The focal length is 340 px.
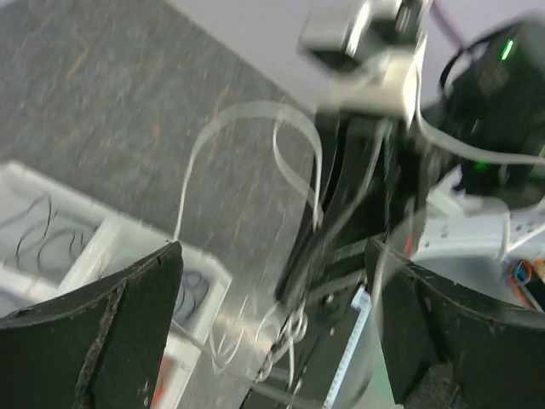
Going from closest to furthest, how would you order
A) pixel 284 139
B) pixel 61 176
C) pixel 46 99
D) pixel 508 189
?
pixel 508 189
pixel 61 176
pixel 46 99
pixel 284 139

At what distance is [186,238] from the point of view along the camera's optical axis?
21.09 inches

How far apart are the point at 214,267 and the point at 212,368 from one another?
150mm

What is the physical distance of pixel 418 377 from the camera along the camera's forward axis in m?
0.09

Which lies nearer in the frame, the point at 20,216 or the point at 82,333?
the point at 82,333

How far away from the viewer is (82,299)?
0.273ft

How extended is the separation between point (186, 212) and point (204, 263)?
0.412 feet

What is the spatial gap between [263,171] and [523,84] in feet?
1.55

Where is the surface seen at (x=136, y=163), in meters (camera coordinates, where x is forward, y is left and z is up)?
(0.550, 0.234, 0.070)

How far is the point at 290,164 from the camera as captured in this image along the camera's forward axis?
664 mm

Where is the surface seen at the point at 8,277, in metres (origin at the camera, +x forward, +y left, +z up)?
(0.366, 0.299, -0.080)

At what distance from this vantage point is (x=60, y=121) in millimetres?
530

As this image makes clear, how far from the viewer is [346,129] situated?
0.661 ft

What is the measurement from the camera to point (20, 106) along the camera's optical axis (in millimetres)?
516

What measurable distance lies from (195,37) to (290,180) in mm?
364

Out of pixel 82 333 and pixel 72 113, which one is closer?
pixel 82 333

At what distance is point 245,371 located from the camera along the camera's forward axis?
1.620 feet

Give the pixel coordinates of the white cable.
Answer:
(318,175)
